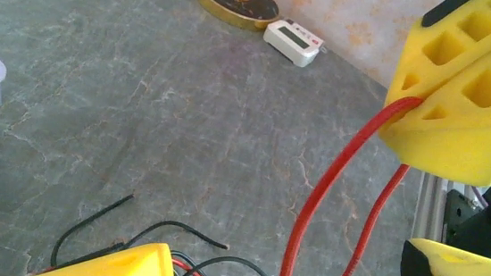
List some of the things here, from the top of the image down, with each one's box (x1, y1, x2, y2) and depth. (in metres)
white digital device: [263, 20, 324, 67]; 0.572 m
black wire: [50, 194, 134, 267]; 0.273 m

